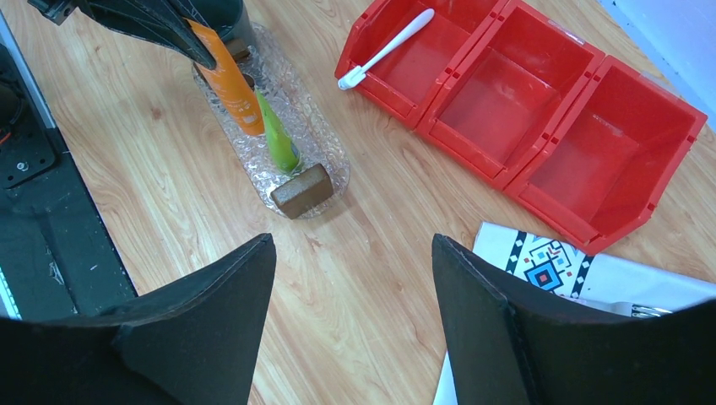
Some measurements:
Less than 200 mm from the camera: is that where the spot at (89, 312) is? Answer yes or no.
no
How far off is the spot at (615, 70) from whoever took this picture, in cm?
38.9 cm
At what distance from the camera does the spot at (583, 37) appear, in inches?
19.0 in
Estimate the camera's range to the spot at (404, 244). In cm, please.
42.6 cm
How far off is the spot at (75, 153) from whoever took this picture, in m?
0.450 m
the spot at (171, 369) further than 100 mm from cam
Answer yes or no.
no
